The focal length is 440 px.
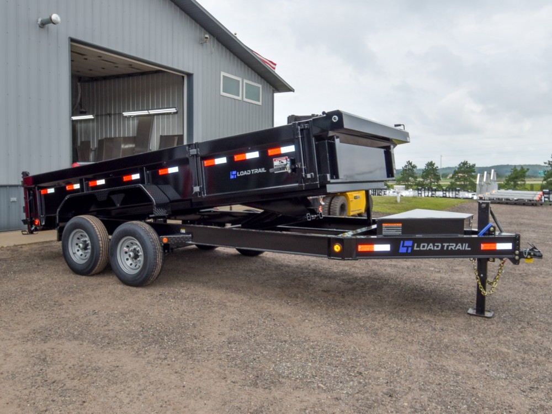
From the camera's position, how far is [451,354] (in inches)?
133

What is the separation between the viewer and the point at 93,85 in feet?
62.8

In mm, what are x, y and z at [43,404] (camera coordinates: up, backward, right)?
(-1198, -2643, -1405)

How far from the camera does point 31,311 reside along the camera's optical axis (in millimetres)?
4359

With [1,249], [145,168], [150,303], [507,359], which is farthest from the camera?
[1,249]

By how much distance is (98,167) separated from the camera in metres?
5.92

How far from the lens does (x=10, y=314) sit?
4.26 meters

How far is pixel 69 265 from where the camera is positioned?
5.95 metres

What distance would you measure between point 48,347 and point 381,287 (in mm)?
3587

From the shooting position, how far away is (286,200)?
15.9 feet

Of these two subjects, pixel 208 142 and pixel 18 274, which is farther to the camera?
pixel 18 274

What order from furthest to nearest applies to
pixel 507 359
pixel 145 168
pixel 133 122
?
pixel 133 122, pixel 145 168, pixel 507 359

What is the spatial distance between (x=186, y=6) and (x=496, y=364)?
13419mm

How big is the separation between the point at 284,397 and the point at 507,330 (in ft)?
7.53

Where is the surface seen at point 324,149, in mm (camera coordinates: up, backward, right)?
(563, -4262, 477)

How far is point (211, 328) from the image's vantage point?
3898 mm

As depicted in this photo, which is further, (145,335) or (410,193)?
(410,193)

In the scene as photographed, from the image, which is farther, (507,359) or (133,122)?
(133,122)

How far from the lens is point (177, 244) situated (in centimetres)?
531

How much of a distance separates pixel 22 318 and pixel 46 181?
3.03 metres

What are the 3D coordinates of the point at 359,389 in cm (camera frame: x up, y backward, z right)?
(-118, -283, 54)

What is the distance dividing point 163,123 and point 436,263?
12.8 m

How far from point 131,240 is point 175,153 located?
3.90 feet
